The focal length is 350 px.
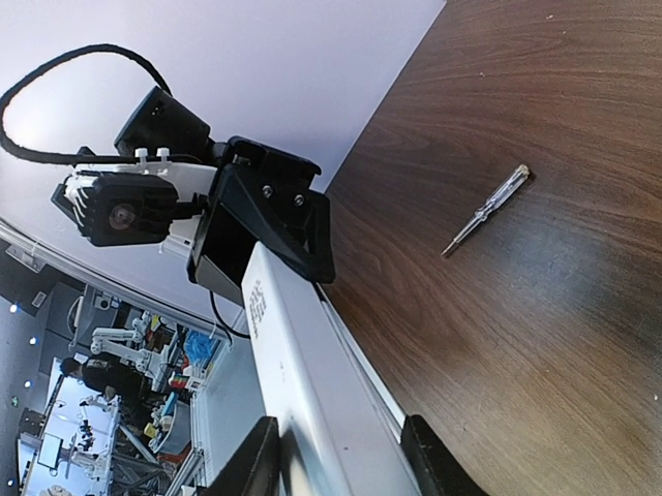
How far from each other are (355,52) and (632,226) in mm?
662

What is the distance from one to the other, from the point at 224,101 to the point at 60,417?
12.182 ft

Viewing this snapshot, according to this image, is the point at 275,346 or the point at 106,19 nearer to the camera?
the point at 275,346

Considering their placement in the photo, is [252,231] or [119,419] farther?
[119,419]

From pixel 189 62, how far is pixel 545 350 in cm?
73.3

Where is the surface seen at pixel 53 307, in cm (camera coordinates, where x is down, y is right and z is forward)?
(89.4, -409.4, 388.8)

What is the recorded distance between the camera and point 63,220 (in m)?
0.606

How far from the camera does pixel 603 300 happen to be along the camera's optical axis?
0.678 feet

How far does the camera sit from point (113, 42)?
1.717 feet

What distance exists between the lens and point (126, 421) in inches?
112.19

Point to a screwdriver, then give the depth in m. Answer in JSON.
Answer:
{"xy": [486, 212], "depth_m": 0.339}

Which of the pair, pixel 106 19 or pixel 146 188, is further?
pixel 106 19

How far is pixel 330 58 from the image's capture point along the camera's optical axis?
0.678 m

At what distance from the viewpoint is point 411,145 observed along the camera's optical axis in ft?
1.720

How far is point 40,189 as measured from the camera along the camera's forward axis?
56.5 cm

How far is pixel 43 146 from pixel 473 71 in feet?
2.704

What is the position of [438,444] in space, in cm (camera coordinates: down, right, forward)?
(4.7, 2.4, 7.2)

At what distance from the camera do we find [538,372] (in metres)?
0.229
